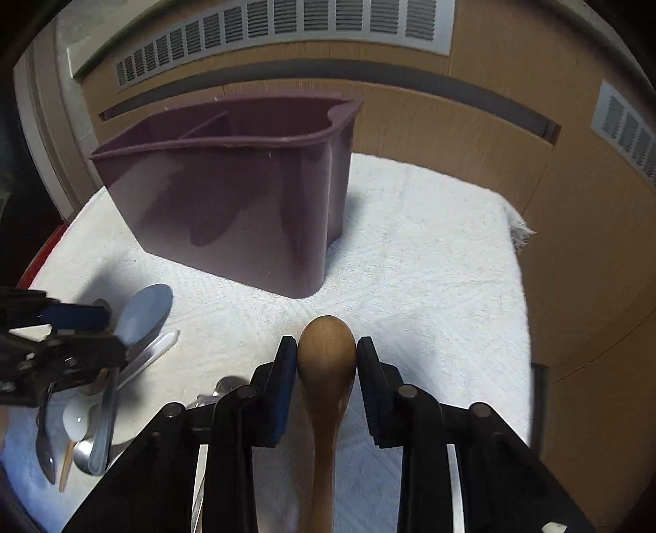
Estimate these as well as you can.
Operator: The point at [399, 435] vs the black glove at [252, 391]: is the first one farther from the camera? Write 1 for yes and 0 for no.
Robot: I don't see a black glove.
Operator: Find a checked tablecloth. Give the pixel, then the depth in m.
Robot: I can't find the checked tablecloth in this picture.
